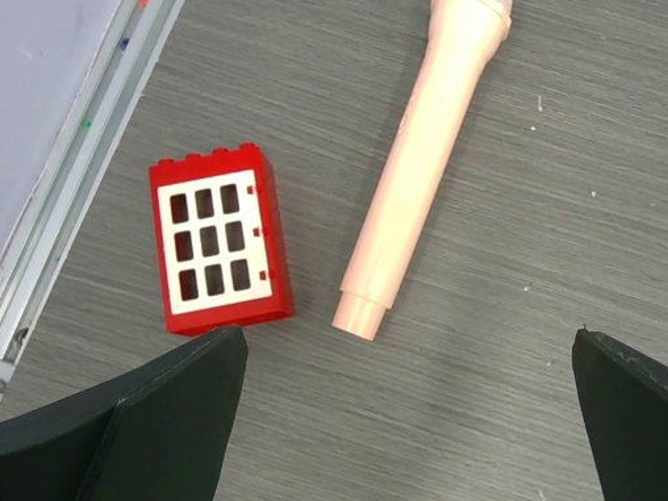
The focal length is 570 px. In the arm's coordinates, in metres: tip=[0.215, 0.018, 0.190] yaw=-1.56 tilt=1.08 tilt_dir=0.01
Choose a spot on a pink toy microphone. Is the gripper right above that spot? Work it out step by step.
Pink toy microphone: at (470, 20)
Spot straight below the gripper: (414, 368)
Offset right in the image: about 0.032 m
Offset up in the image: about 0.195 m
Image right, in the arm's axes = (cos(yaw), sin(yaw)) = (cos(-1.56), sin(-1.56)) = (0.011, -1.000)
Image up, in the arm's axes = (-sin(yaw), cos(yaw)) = (1.000, 0.011)
Move = offset right * image right + offset up * image up = 0.032 * (0.011, -1.000) + 0.195 * (1.000, 0.011) = (0.195, -0.030) m
Goal = tip + move = (0.215, 0.018) + (0.195, -0.030) = (0.410, -0.012) m
Length of the move = sqrt(0.195^2 + (-0.030)^2) = 0.197 m
Lined up (within 0.02 m)? 0.197 >= 0.02, so no
